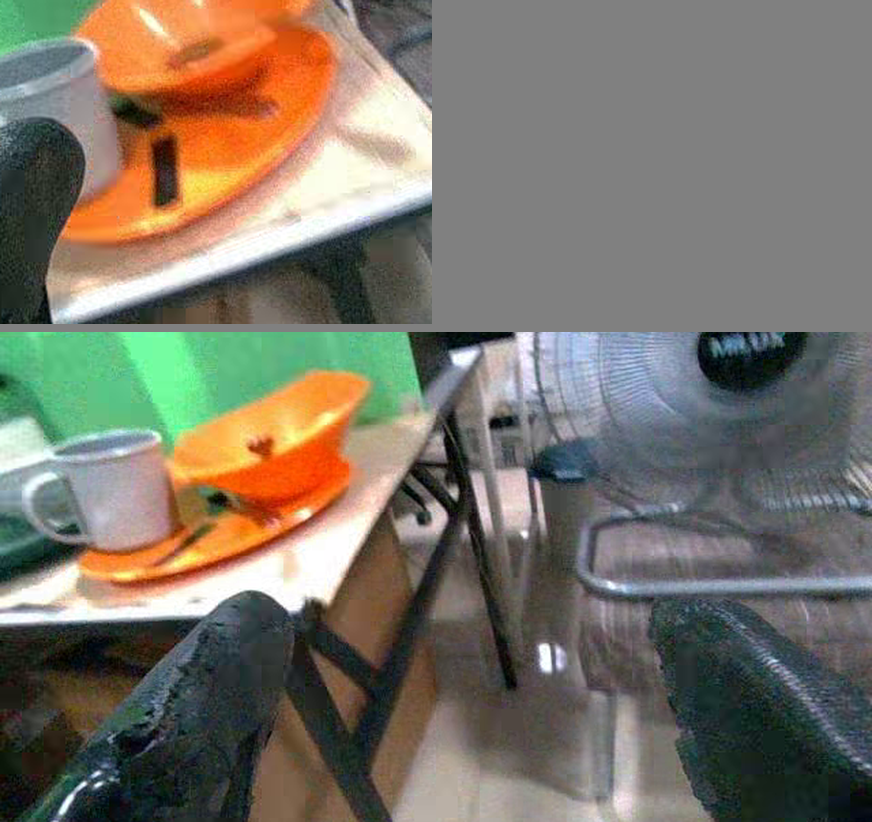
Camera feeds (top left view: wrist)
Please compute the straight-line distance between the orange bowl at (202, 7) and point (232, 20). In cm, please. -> 3.1
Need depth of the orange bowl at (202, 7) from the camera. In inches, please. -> 18.3
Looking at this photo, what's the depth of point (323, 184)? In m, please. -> 0.320
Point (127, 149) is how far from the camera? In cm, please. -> 39.0
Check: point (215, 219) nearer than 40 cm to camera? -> Yes
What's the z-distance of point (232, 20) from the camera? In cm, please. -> 45.1
